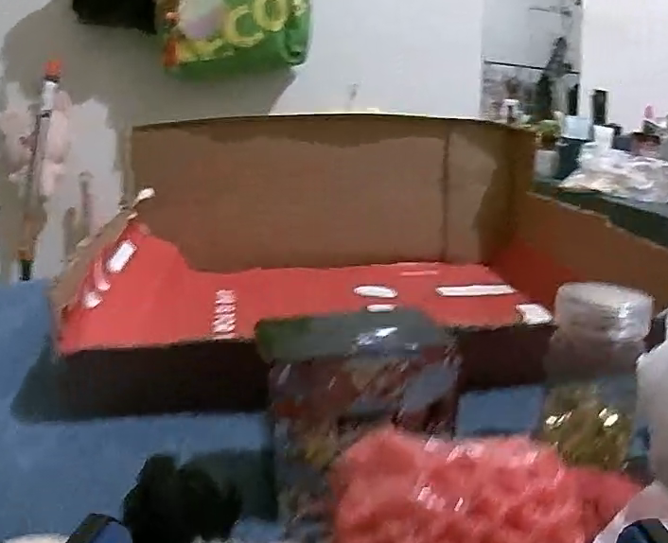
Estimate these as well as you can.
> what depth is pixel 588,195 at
About 1123 mm.
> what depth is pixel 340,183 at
About 522 mm.
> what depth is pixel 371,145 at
About 518 mm.
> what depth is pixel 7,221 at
About 1303 mm.
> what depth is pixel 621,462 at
About 212 mm.
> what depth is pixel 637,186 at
About 1111 mm.
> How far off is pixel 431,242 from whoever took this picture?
About 547 mm.
